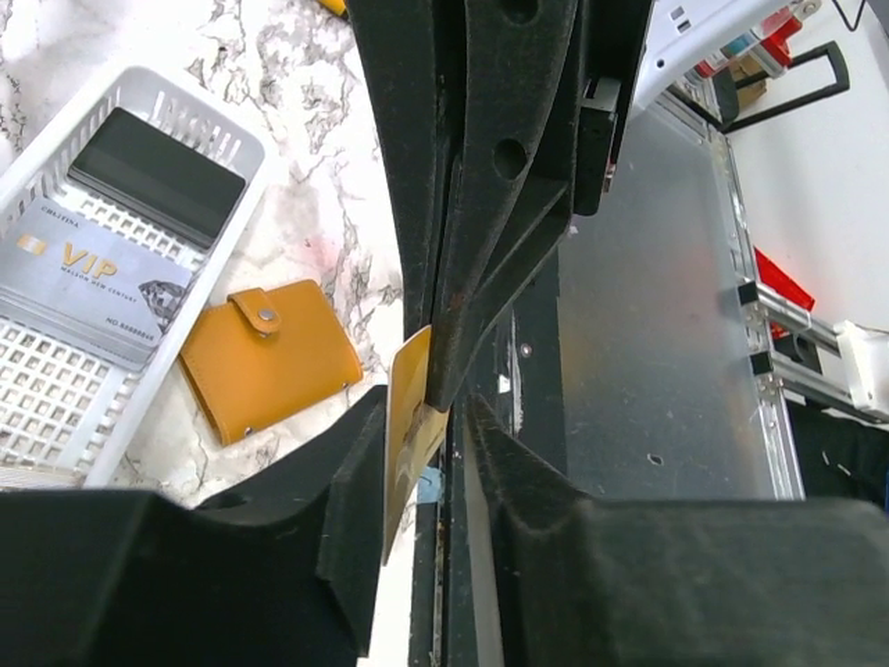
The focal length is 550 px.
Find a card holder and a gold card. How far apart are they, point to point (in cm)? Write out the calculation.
Card holder: pixel (264, 355), depth ≈ 34.0 cm
Gold card: pixel (414, 424), depth ≈ 15.8 cm
Gap across the image ≈ 10.6 cm
Depth gap = 34.0 - 15.8 = 18.2 cm
Total distance = √(gap across the image² + depth gap²) = √(10.6² + 18.2²) = 21.1 cm
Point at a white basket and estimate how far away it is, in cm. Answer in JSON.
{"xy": [72, 409], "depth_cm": 28.5}
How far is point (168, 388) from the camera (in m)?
0.317
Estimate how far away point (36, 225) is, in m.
0.285
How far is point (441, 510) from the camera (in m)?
0.403
